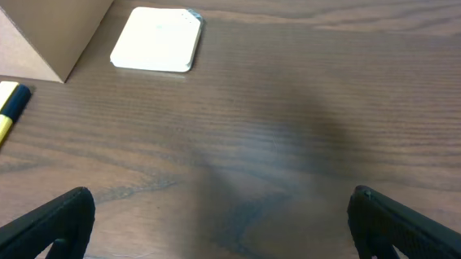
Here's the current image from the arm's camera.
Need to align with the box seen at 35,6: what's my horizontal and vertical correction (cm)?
Left: 14.7 centimeters / up: 6.0 centimeters
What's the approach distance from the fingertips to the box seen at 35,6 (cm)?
15.2 centimeters
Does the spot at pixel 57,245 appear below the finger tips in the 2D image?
Yes
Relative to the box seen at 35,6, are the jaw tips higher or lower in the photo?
Lower
